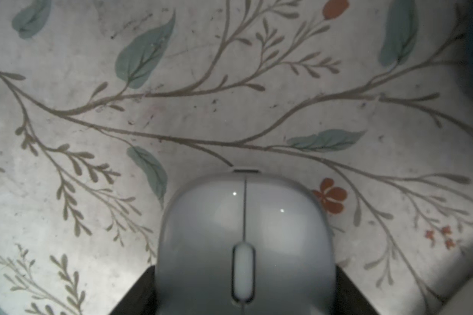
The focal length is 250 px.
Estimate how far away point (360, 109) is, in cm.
9.5
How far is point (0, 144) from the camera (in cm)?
10.9
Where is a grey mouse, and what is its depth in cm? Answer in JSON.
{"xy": [246, 265], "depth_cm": 7.3}
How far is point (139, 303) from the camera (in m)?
0.07
